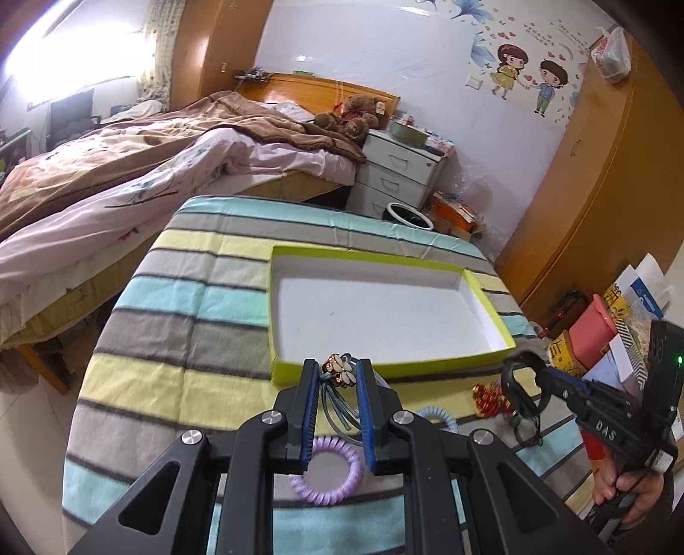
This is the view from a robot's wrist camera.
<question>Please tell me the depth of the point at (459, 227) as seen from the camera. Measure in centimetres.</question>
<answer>The point at (459, 227) sits about 142 centimetres away.</answer>
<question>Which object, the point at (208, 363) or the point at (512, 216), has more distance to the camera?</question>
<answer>The point at (512, 216), it's more distant.</answer>
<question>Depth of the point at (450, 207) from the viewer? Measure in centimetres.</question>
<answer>139 centimetres, roughly.</answer>
